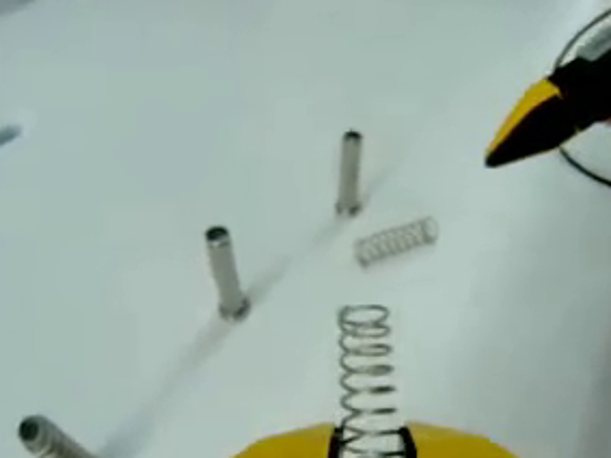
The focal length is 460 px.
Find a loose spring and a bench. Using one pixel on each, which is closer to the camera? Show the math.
Loose spring: pixel (396, 243), depth ≈ 27.7 cm
Bench: pixel (96, 27), depth ≈ 56.7 cm
Compare the depths: 27.7 < 56.7
Answer: loose spring
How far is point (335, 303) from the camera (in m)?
0.248
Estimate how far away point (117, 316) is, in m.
0.227
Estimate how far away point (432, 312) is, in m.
0.247
